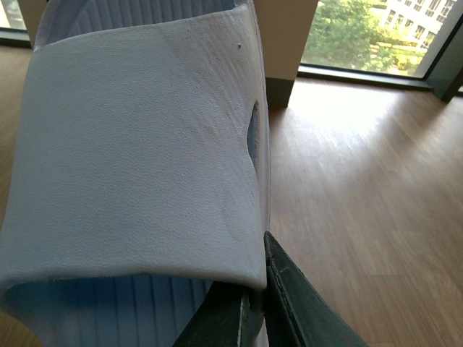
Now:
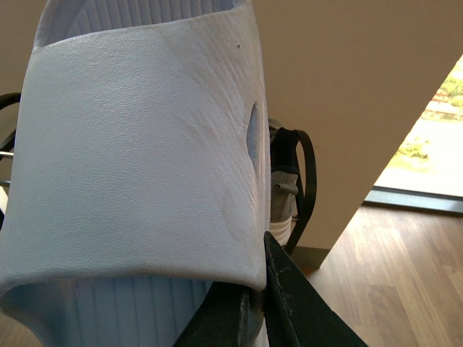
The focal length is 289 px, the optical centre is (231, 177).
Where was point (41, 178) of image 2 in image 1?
moved
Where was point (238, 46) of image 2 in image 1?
moved
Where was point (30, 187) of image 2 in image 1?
moved
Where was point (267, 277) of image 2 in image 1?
on the gripper
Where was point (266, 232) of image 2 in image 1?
on the gripper
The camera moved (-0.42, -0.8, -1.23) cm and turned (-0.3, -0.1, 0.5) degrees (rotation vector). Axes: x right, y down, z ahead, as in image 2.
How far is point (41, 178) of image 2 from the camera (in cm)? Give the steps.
Match in image 1: it moved, so can't triangulate
Estimated depth ≈ 7.2 cm
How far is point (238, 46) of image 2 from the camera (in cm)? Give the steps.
Match in image 1: it moved, so can't triangulate
Estimated depth ≈ 8.9 cm
